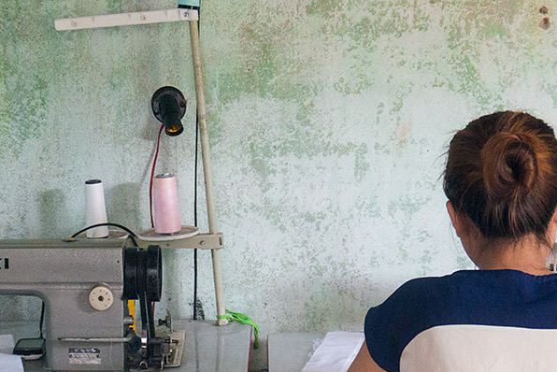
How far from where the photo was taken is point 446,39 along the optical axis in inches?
105

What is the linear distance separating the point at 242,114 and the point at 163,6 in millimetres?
386

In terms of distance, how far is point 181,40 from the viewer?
105 inches

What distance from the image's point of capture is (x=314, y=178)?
2722 millimetres

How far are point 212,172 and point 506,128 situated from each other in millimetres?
1278

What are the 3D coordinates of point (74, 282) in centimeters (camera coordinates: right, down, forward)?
(-48, 23, 214)

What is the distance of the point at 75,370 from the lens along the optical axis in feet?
7.11

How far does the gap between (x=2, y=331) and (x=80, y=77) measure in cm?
77

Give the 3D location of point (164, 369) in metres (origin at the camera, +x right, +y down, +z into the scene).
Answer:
(-0.28, 0.44, 2.22)

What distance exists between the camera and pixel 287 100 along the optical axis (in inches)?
106

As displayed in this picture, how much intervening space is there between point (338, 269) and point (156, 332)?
2.13 feet

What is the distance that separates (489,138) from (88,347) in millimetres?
1087

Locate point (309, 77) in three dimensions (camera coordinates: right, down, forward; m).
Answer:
(0.09, -0.31, 2.68)

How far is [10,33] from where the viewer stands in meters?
2.65

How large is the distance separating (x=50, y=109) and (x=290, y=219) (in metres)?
0.77

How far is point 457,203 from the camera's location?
1.60 metres

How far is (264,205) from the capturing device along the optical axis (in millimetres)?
2725

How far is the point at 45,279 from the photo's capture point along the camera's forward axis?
2.14 m
